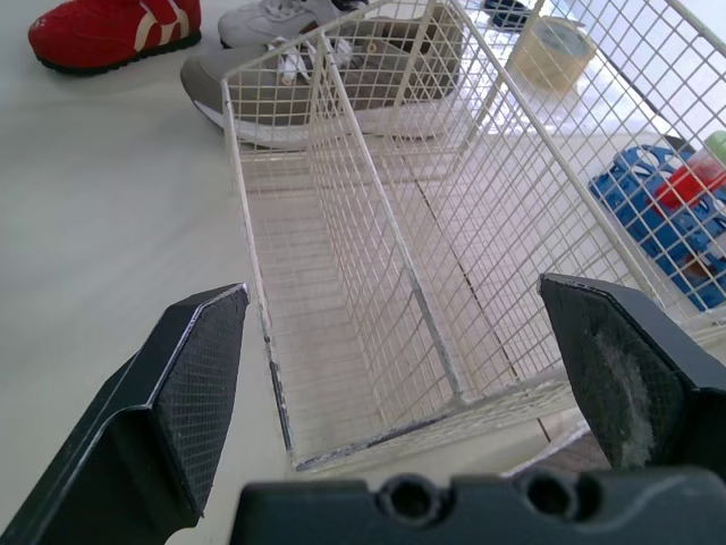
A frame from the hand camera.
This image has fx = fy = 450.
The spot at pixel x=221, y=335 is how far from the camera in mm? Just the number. 86
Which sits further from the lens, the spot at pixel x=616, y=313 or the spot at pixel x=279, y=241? spot at pixel x=279, y=241
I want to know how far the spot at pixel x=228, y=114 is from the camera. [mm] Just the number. 283
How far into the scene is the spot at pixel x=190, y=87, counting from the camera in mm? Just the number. 366
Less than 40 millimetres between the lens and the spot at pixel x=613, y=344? No.
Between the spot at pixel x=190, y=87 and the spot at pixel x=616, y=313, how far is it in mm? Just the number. 383
